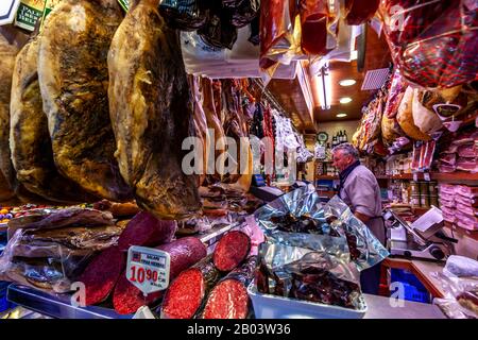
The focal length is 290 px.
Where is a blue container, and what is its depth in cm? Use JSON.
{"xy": [410, 286], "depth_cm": 203.2}
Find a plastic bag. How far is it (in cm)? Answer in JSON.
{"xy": [321, 228], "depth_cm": 75.0}
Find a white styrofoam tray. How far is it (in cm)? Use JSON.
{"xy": [299, 307], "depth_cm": 68.0}
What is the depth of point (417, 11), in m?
0.655
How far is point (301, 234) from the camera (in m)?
0.744
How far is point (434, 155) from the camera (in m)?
2.257
